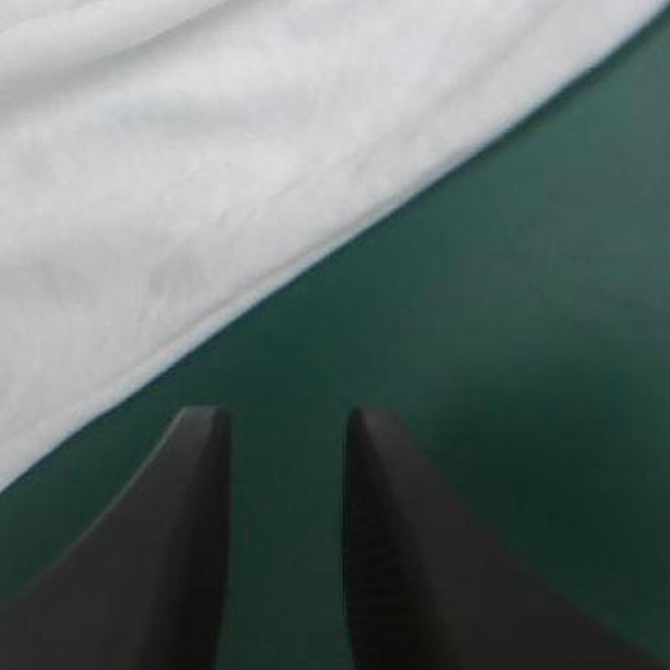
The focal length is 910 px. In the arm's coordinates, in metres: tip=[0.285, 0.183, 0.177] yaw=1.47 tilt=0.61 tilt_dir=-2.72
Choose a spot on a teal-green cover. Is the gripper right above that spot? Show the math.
Teal-green cover: pixel (608, 297)
Where the gripper would land: (414, 439)
Gap right in the image ≈ 0.043 m
Gap up in the image ≈ 0.032 m
Image right, in the arm's axes = (cos(yaw), sin(yaw)) = (cos(1.47), sin(1.47)) = (0.101, 0.995)
Image up, in the arm's axes = (-sin(yaw), cos(yaw)) = (-0.995, 0.101)
Move = gap right · image right + gap up · image up = 0.043 · (0.101, 0.995) + 0.032 · (-0.995, 0.101) = (-0.027, 0.046) m
New position = tip + move = (0.285, 0.183) + (-0.027, 0.046) = (0.258, 0.229) m
Distance to move = √((-0.027)² + 0.046²) = 0.053 m
Lined up (within 0.02 m)? 0.053 ≥ 0.02, so no
